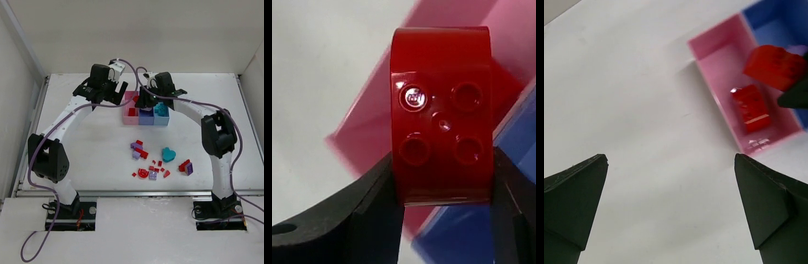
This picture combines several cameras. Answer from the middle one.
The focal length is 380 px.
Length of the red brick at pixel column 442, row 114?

5.7 cm

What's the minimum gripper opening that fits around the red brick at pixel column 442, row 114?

3.2 cm

